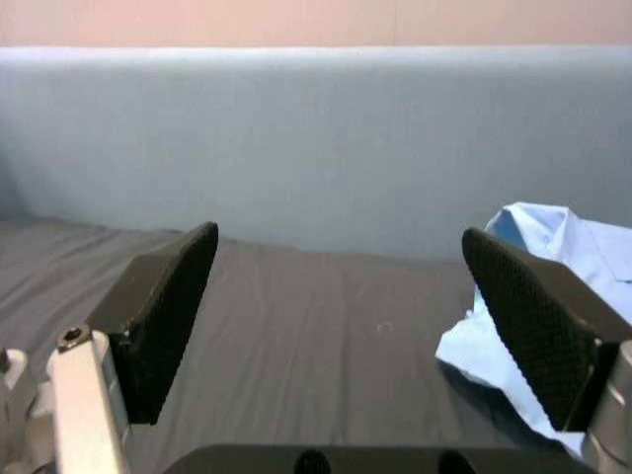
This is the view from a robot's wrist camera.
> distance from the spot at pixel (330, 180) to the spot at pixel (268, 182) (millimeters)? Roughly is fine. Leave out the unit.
163
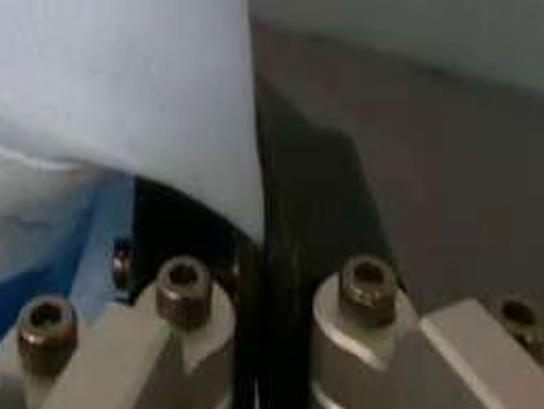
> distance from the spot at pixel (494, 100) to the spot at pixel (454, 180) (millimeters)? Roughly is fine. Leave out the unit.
91
